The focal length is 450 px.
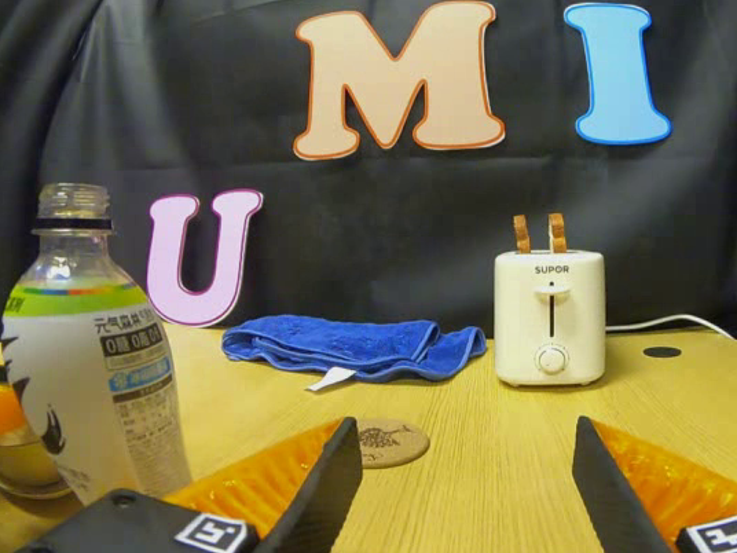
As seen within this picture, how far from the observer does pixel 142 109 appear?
2.598 feet

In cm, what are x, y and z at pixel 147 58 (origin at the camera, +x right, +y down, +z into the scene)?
(-52.8, -50.8, 77.7)

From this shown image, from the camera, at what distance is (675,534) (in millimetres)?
67

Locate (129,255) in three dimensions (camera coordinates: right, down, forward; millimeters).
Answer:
(-502, -35, 818)

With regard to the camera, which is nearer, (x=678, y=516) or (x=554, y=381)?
(x=678, y=516)

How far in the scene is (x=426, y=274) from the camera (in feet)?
2.633

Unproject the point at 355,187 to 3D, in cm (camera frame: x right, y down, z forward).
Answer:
(-2.8, -18.5, 80.5)

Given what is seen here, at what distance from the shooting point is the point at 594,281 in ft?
1.461

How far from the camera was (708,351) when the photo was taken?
1.667 feet

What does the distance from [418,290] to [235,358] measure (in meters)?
0.358

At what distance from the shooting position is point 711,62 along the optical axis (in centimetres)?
53.0

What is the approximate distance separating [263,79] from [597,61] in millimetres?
642

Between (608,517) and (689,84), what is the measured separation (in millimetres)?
836

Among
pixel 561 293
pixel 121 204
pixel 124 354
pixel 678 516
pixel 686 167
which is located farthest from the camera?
pixel 121 204

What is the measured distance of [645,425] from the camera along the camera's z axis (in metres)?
0.336

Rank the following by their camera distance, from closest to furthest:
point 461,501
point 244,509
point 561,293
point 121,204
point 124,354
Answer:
point 244,509 < point 124,354 < point 461,501 < point 561,293 < point 121,204

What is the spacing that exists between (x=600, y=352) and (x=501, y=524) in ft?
0.984

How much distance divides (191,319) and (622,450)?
873 millimetres

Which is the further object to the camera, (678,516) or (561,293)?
(561,293)

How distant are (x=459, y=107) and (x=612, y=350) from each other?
1.806 ft

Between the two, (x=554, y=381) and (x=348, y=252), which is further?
(x=348, y=252)

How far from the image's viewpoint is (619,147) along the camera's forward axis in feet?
2.123

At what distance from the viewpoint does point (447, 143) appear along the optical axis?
752mm
